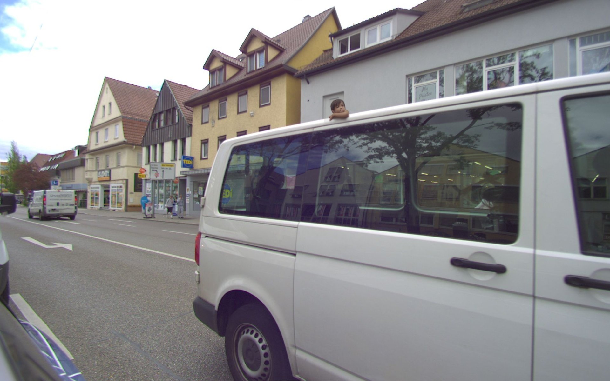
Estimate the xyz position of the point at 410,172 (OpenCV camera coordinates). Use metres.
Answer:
(0.58, -0.09, 1.65)

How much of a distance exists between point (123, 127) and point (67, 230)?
2282 cm

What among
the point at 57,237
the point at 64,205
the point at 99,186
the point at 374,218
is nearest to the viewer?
the point at 374,218

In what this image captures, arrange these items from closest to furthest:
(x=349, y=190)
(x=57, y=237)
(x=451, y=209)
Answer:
(x=349, y=190) → (x=451, y=209) → (x=57, y=237)

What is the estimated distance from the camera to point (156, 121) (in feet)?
97.2

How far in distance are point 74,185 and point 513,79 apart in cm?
6802

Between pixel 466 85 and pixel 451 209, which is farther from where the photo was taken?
pixel 451 209

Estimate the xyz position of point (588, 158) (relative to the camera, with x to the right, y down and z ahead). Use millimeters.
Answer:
(1018, -105, 1119)

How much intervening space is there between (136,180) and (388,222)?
35998 mm

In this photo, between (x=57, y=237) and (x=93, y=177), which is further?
(x=93, y=177)

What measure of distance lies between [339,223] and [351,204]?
284 millimetres

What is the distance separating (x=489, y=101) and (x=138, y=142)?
124ft

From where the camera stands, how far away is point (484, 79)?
54.1 inches

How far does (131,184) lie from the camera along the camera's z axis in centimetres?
3370

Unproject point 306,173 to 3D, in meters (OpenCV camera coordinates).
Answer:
(0.04, -0.09, 1.95)

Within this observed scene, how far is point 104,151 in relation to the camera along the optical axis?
1441 inches

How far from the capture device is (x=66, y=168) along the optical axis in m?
58.9

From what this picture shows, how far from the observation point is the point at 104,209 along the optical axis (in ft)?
124

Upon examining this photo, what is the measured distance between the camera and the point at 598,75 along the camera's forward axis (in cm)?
112

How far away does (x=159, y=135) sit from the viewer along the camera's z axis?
2857 cm

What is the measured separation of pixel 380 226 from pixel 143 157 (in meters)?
32.0

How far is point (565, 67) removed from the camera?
3.96ft

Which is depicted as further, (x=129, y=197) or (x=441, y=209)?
(x=129, y=197)
